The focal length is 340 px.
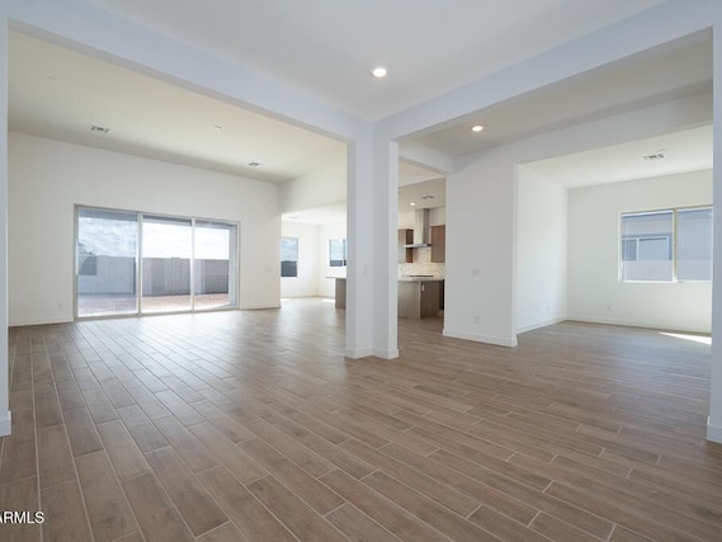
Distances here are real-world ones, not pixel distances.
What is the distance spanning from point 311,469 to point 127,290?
705cm

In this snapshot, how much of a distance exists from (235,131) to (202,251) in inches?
146

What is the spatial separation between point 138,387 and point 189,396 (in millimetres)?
576

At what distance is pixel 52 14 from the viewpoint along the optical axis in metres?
2.27

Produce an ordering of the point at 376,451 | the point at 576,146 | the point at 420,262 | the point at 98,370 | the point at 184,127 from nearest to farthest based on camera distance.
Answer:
the point at 376,451 < the point at 98,370 < the point at 576,146 < the point at 184,127 < the point at 420,262

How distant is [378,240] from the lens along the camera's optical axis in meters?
4.36

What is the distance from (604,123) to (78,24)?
529 cm

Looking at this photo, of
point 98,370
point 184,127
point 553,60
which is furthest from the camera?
point 184,127

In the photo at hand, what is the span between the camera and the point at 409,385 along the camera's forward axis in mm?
3241

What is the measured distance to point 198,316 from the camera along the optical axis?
7.47m

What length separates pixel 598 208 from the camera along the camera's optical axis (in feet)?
24.6

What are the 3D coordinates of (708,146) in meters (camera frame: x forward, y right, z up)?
(5.04, 5.02, 1.80)

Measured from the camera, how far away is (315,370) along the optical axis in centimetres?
367

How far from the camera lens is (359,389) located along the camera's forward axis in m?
3.11

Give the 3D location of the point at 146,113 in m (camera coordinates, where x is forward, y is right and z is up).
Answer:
(4.82, -3.04, 2.23)

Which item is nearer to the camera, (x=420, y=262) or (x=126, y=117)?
(x=126, y=117)

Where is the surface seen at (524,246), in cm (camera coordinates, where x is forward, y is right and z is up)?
(632, 298, 44)

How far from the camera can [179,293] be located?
309 inches

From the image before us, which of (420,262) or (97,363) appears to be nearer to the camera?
(97,363)

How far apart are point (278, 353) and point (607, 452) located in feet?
11.1

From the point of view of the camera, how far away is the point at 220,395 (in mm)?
2876

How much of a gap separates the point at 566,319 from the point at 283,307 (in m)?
6.97

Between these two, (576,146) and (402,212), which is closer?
(576,146)
